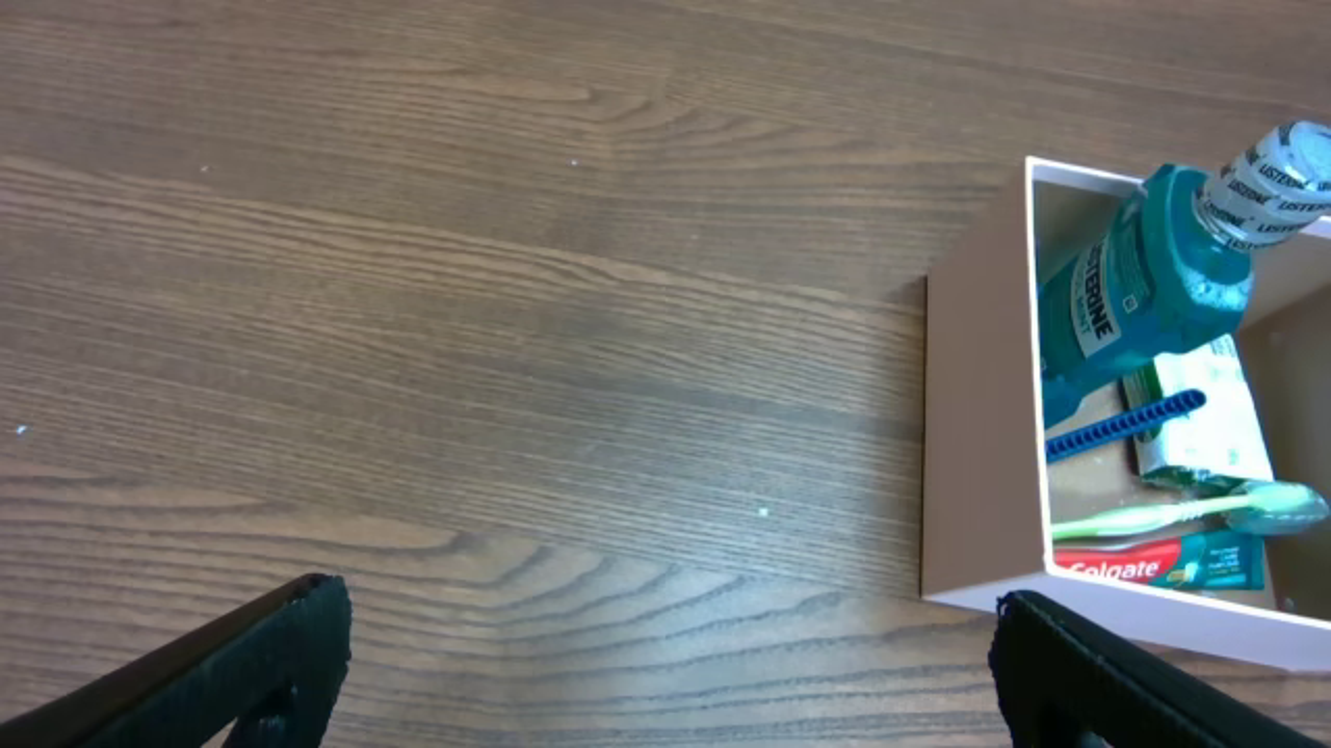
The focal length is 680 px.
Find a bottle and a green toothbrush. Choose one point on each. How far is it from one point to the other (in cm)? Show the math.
Bottle: pixel (1144, 298), depth ≈ 26.2 cm
Green toothbrush: pixel (1273, 508), depth ≈ 32.1 cm
Gap across the image ≈ 14.0 cm
Depth gap = 32.1 - 26.2 = 5.9 cm
Straight-line distance = √(gap across the image² + depth gap²) = √(14.0² + 5.9²) = 15.2 cm
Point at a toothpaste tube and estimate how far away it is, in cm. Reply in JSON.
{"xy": [1203, 559], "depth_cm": 32.8}
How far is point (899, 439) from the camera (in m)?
0.35
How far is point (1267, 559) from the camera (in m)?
0.34
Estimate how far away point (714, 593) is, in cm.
31.4
